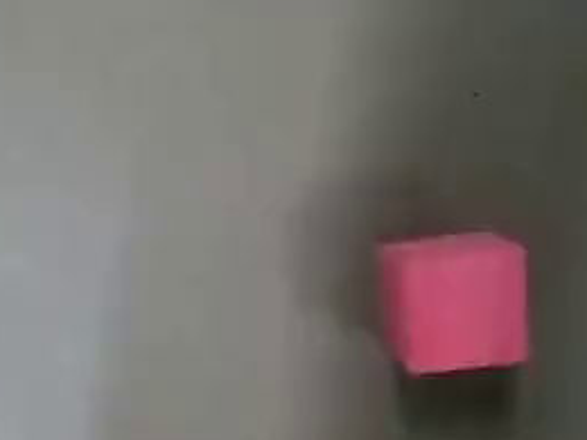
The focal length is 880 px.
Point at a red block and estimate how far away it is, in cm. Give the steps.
Location: (454, 289)
Opposite edges: (383, 309), (527, 297)
Span in pixels = √((527 - 383)² + (309 - 297)²) = 144 px
Real span ≈ 7.1 cm
Depth = focal length × real span / span in pixels = 880 × 7.1 / 144 = 43.4 cm
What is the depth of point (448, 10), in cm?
46.3
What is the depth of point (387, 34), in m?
0.467
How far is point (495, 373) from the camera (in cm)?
50.6
